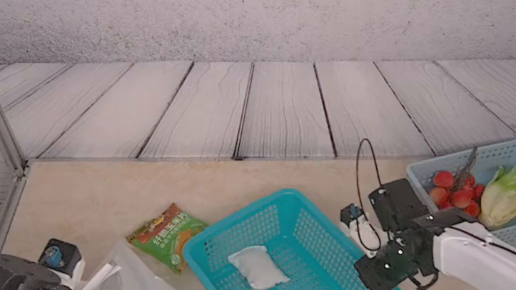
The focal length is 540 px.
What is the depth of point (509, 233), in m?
1.027
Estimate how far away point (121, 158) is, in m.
1.274
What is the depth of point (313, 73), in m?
1.099
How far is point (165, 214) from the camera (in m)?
1.096
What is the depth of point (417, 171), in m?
1.118
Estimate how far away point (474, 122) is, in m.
1.203
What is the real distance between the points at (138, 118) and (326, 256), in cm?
51.3
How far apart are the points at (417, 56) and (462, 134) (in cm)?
26.0
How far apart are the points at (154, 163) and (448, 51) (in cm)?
67.6
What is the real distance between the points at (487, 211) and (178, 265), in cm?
62.0
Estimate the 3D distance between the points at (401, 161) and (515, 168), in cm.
23.6
